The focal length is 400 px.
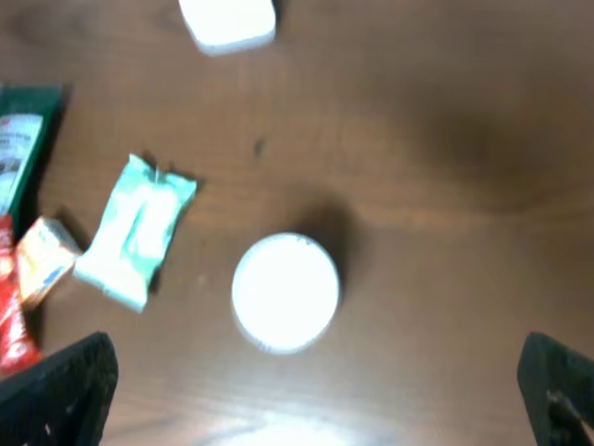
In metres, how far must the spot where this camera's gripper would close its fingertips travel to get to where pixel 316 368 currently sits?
0.284

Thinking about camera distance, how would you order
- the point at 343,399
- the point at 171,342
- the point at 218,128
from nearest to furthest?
1. the point at 343,399
2. the point at 171,342
3. the point at 218,128

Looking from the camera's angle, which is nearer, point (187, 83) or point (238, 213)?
point (238, 213)

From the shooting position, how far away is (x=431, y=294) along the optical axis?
13.98 inches

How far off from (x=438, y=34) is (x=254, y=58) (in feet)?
0.637

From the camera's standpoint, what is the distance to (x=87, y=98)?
46.7 cm

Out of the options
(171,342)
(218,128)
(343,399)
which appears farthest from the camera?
(218,128)

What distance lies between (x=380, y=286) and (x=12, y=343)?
1.163ft

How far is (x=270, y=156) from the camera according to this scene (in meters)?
0.410

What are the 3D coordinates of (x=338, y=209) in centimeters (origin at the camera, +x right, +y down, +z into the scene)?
(4.0, -1.2, 38.6)

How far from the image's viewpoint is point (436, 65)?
1.296 feet

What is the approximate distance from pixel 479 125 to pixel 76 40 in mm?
471

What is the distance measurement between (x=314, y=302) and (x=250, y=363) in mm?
129

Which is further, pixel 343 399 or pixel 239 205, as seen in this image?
pixel 239 205

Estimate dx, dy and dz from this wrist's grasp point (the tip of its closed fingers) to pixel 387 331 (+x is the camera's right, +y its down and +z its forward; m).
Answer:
(0.078, 0.062, 0.261)

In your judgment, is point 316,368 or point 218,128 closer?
point 316,368

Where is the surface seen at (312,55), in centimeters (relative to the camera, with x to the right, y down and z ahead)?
(1.7, -17.7, 42.3)

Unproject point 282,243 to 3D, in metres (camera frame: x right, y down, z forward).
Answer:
(-0.010, 0.015, 0.292)

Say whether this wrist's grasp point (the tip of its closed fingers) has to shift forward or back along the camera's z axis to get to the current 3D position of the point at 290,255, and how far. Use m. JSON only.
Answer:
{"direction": "forward", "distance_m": 0.195}

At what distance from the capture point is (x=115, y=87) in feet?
1.517

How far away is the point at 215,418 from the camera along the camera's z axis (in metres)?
0.370

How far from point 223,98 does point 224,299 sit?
0.211 metres

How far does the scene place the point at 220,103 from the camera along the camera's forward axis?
1.419 ft

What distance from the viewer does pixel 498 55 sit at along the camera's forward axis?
0.385 meters

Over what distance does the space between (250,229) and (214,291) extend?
6.9 cm

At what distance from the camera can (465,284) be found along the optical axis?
1.152ft

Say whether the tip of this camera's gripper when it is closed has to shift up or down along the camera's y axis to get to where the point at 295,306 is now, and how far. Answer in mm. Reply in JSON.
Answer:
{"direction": "down", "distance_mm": 25}
